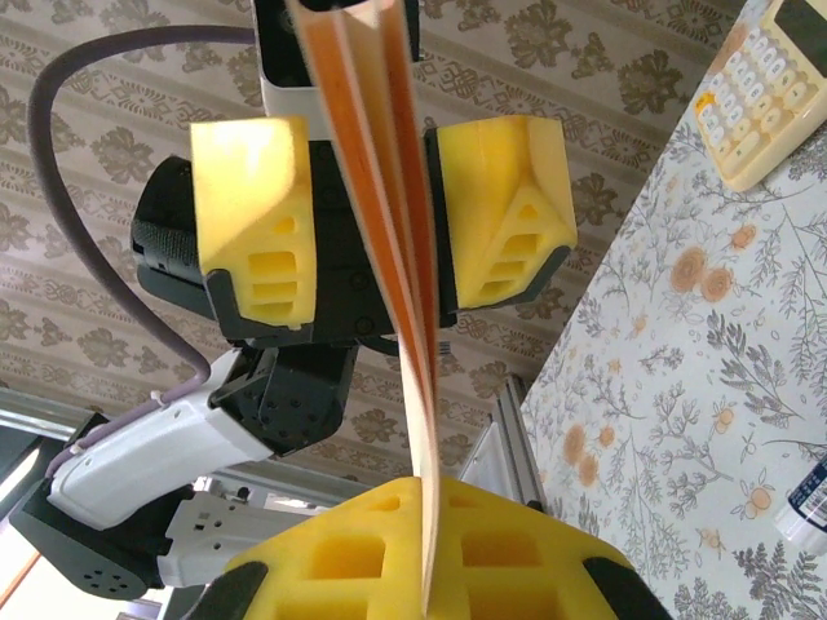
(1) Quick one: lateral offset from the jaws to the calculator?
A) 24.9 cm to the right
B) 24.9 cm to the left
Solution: A
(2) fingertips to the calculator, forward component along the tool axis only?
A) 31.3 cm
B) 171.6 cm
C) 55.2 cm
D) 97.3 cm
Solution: A
